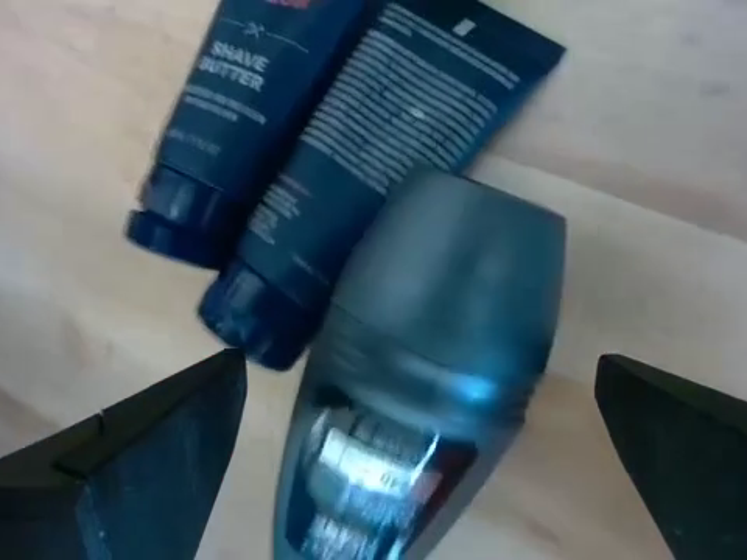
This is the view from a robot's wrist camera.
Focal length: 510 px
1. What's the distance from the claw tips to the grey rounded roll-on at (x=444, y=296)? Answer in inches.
Around 0.9 in.
